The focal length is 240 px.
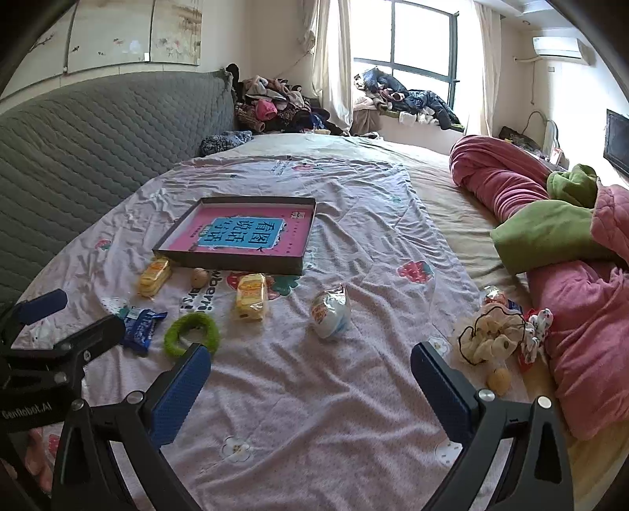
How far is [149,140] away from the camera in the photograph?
2.530 feet

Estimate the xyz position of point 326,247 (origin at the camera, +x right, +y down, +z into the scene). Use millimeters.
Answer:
(25, -48, 437)

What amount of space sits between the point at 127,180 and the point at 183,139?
0.447 metres

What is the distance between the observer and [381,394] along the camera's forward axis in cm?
22.0

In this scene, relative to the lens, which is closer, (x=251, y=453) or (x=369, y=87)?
(x=251, y=453)

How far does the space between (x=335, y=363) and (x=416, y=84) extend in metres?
3.567

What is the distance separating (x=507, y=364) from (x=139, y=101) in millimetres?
1403

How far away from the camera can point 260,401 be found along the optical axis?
0.217m

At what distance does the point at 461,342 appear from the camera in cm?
24.2

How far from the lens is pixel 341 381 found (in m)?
0.235

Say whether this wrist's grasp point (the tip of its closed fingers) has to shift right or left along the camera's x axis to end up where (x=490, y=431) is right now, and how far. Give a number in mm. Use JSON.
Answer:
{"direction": "right", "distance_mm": 50}

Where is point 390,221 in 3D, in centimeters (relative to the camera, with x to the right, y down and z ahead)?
(17.3, -11.7, 50.9)

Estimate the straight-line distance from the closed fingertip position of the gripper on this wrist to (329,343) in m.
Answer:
0.150

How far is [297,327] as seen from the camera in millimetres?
292

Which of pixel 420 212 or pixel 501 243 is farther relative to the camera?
pixel 420 212

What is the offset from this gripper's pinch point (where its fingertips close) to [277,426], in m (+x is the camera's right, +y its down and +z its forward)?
(-0.035, 0.111, 0.069)

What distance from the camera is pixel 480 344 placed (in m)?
0.229

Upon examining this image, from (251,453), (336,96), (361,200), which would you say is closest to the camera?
(251,453)

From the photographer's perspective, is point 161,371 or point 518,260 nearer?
point 161,371

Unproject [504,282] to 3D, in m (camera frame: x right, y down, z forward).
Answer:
(0.380, 0.016, 0.369)

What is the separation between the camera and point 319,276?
0.374 m

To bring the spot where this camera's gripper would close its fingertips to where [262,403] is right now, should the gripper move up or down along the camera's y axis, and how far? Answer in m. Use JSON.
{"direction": "down", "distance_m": 0.094}

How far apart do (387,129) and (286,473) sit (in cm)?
289.5

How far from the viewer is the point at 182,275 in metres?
0.382

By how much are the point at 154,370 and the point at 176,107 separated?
1.289m

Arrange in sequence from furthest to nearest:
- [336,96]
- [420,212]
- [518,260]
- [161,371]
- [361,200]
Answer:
1. [336,96]
2. [361,200]
3. [420,212]
4. [518,260]
5. [161,371]

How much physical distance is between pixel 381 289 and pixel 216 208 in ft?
1.453
